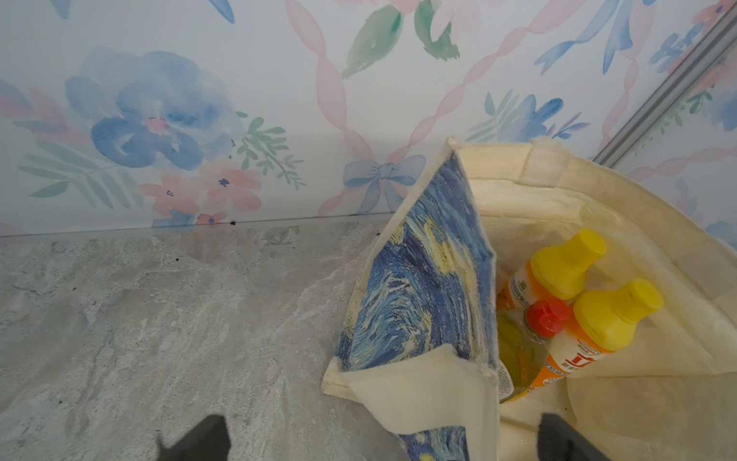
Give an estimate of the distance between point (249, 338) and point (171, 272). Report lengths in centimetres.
12.9 centimeters.
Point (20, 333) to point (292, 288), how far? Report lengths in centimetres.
27.1 centimeters.
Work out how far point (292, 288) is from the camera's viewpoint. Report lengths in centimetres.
44.7 centimeters.
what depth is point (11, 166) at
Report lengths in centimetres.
36.3 centimeters.
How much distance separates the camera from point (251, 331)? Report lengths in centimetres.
39.9 centimeters.
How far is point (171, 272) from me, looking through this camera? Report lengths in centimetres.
41.9 centimeters.
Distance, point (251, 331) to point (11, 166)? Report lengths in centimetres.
29.6 centimeters.
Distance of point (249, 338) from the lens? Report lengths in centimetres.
39.3 centimeters.
